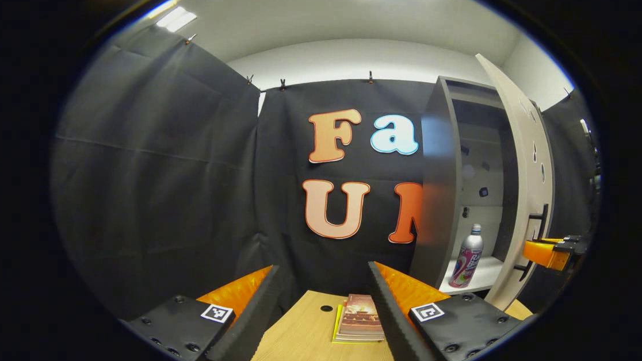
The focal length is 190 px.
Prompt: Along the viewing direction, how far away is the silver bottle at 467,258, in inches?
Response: around 10.7 in

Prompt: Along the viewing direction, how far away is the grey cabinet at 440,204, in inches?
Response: around 16.2 in

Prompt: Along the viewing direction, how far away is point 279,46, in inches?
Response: around 47.3 in

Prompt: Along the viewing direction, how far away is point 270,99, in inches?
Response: around 36.4 in

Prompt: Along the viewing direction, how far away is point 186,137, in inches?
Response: around 19.6 in

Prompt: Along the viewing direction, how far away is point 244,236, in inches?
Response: around 29.0 in

